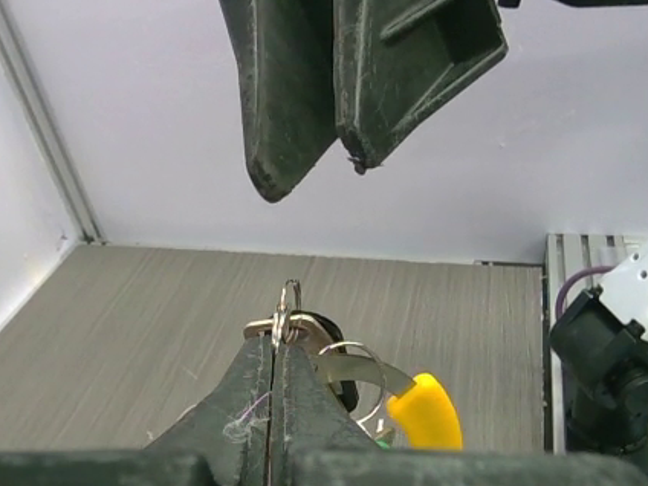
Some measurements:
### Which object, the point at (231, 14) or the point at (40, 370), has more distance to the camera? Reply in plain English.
Between the point at (231, 14) and the point at (40, 370), the more distant from the lens is the point at (40, 370).

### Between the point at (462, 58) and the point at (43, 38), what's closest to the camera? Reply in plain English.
Of the point at (462, 58) and the point at (43, 38), the lower depth value goes to the point at (462, 58).

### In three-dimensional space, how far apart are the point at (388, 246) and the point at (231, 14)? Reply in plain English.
Measured in 3D, the distance from the point at (388, 246) to the point at (231, 14) is 27.6 inches.

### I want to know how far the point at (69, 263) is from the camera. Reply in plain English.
The estimated depth of the point at (69, 263) from the camera is 36.0 inches.

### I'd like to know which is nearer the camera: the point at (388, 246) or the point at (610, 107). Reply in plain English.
Between the point at (610, 107) and the point at (388, 246), the nearer to the camera turns out to be the point at (610, 107).

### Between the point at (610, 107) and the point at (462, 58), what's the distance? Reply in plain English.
The distance from the point at (610, 107) to the point at (462, 58) is 23.0 inches.

